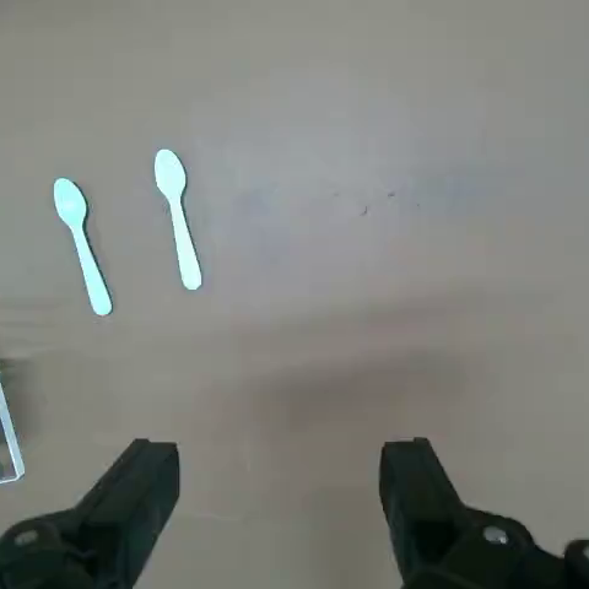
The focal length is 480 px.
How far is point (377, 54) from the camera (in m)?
0.515
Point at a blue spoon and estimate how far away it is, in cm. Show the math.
Pixel: (177, 219)
Edges: (166, 150), (188, 288)
Apparent size = √((188 - 166)² + (288 - 150)²) = 140 px
Physical size ≈ 15.7 cm
Distance from the camera = focal length · physical size / apparent size = 480 · 15.7 / 140 = 53.8 cm
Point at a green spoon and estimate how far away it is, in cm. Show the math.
Pixel: (82, 246)
Edges: (63, 178), (102, 315)
Apparent size = √((102 - 63)² + (315 - 178)²) = 142 px
Physical size ≈ 16.1 cm
Distance from the camera = focal length · physical size / apparent size = 480 · 16.1 / 142 = 54.4 cm
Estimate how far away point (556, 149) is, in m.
0.524
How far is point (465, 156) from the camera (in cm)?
52.7
